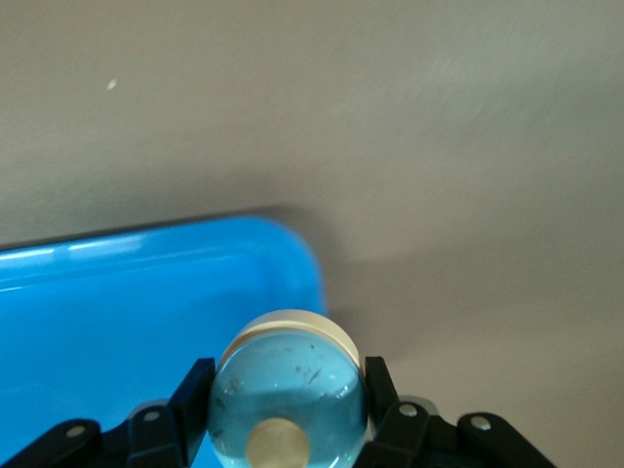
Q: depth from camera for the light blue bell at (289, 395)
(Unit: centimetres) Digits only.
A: 12.2
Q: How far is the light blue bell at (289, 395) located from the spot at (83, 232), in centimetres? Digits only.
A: 15.5
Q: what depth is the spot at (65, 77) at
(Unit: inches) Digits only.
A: 7.4
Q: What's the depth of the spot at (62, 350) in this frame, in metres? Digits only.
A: 0.217
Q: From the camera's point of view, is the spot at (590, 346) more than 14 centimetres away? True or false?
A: true
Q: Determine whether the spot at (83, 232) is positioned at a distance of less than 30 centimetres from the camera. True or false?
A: true
